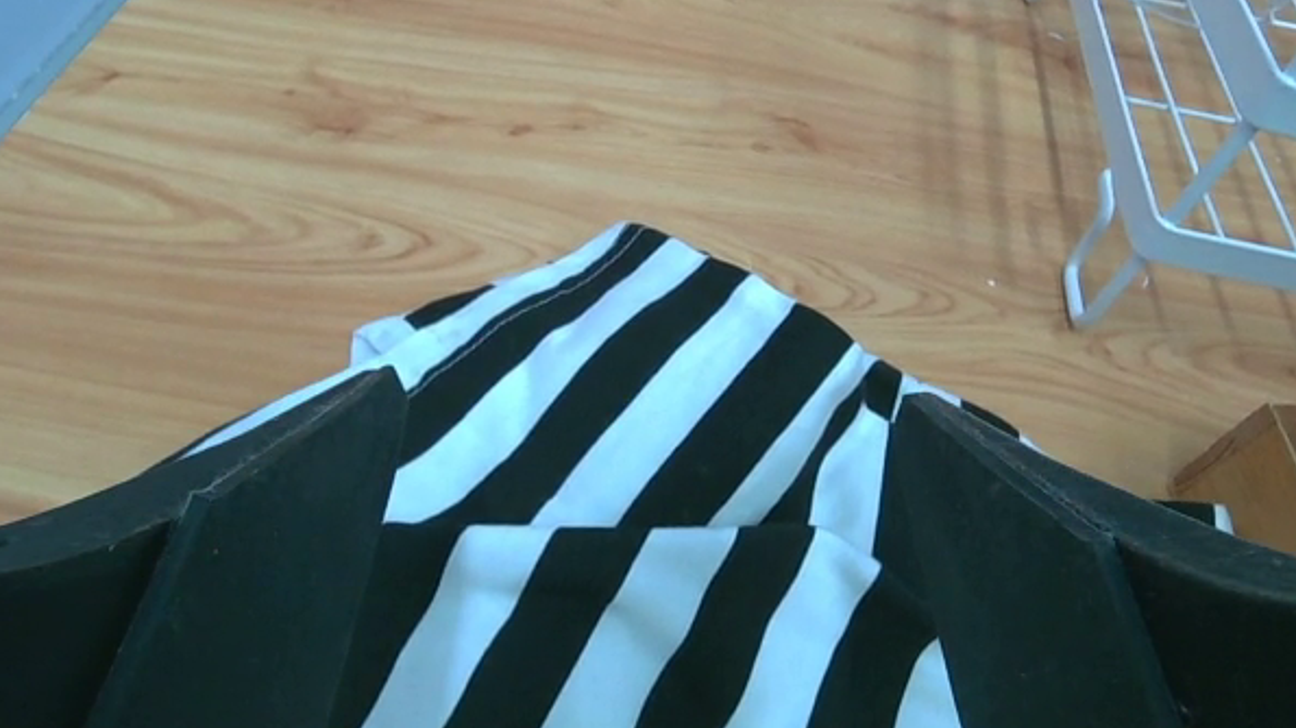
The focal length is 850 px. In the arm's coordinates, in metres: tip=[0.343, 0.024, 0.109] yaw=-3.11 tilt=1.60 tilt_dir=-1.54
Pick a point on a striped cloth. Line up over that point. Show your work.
Striped cloth: at (643, 600)
Where the gripper would land: (620, 567)
Offset right in the picture ≈ 0.007 m
Offset up in the picture ≈ -0.007 m
Picture right, in the arm's axes = (cos(yaw), sin(yaw)) = (cos(-3.11), sin(-3.11)) = (-1.000, -0.032)
Picture up, in the arm's axes = (-sin(yaw), cos(yaw)) = (0.032, -1.000)
Move = offset right × picture right + offset up × picture up = 0.007 × (-1.000, -0.032) + (-0.007) × (0.032, -1.000) = (-0.007, 0.007) m
New position = tip + move = (0.343, 0.024) + (-0.007, 0.007) = (0.336, 0.031) m
Distance to move = √((-0.007)² + 0.007²) = 0.010 m
Lined up to begin with (within 0.02 m)? 0.010 < 0.02, so yes
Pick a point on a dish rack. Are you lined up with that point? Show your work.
Dish rack: at (1166, 29)
Where the gripper would land: (620, 567)
Offset right in the picture ≈ 0.274 m
Offset up in the picture ≈ 0.318 m
Picture right, in the arm's axes = (cos(yaw), sin(yaw)) = (cos(-3.11), sin(-3.11)) = (-1.000, -0.032)
Picture up, in the arm's axes = (-sin(yaw), cos(yaw)) = (0.032, -1.000)
Move = offset right × picture right + offset up × picture up = 0.274 × (-1.000, -0.032) + 0.318 × (0.032, -1.000) = (-0.264, -0.327) m
New position = tip + move = (0.343, 0.024) + (-0.264, -0.327) = (0.079, -0.303) m
Distance to move = √((-0.264)² + (-0.327)²) = 0.420 m
Lined up (within 0.02 m)? 0.420 ≥ 0.02, so no
